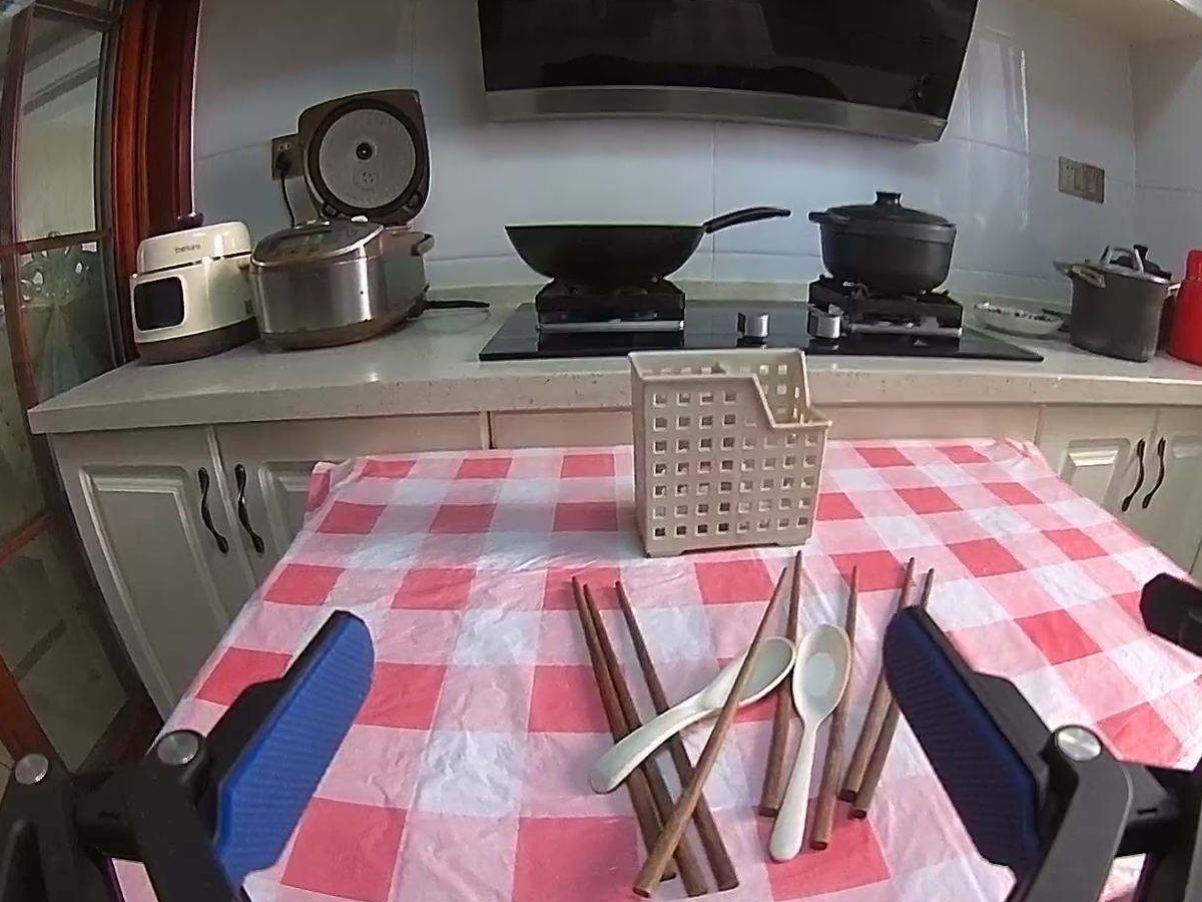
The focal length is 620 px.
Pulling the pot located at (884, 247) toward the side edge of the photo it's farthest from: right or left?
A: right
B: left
B

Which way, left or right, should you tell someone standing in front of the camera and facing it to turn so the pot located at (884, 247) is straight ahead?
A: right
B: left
B

